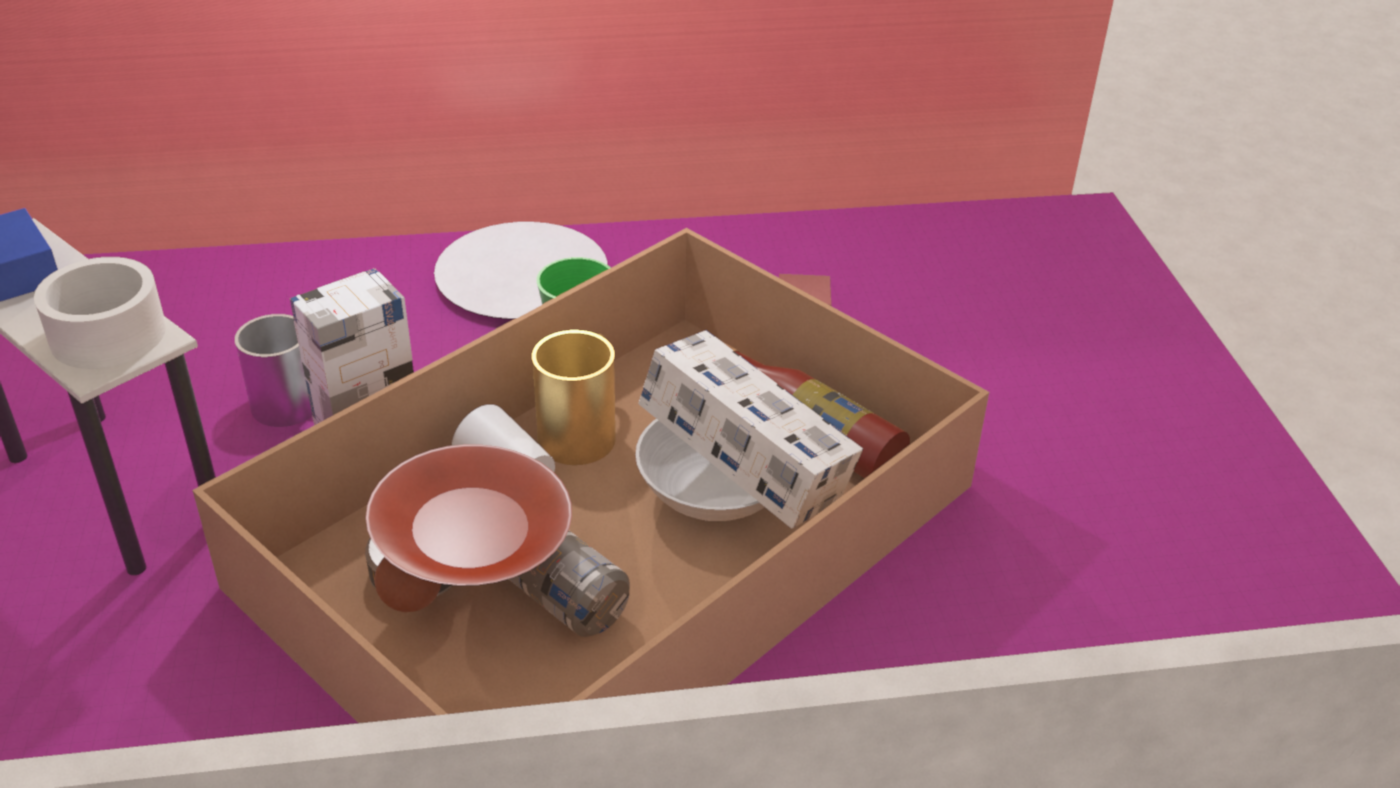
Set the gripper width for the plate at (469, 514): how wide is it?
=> About 0.17 m.
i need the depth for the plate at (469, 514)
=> About 1.24 m.
